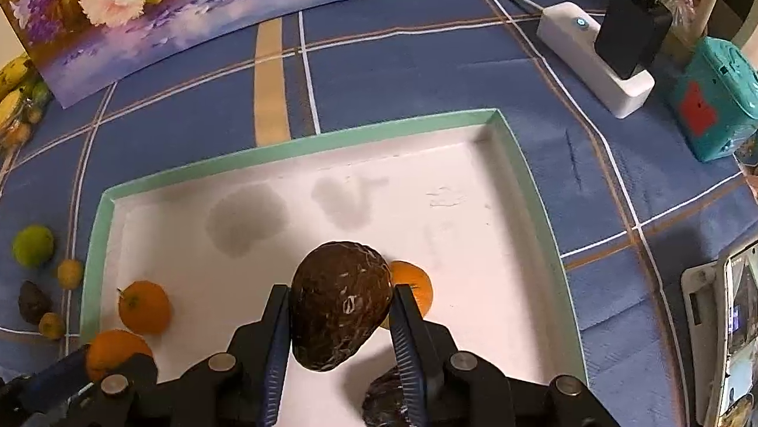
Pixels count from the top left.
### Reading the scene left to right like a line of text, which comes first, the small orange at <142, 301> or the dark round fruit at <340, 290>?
The small orange

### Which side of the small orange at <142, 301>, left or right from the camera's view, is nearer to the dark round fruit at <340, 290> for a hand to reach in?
Right

